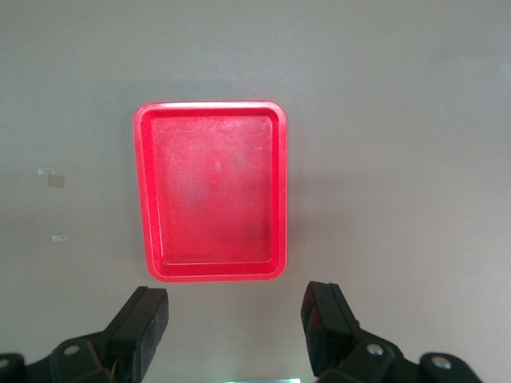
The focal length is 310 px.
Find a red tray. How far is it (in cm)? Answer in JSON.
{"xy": [211, 169], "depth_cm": 57.6}
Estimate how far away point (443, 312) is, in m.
0.652
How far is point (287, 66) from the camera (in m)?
0.542
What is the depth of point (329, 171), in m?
0.582
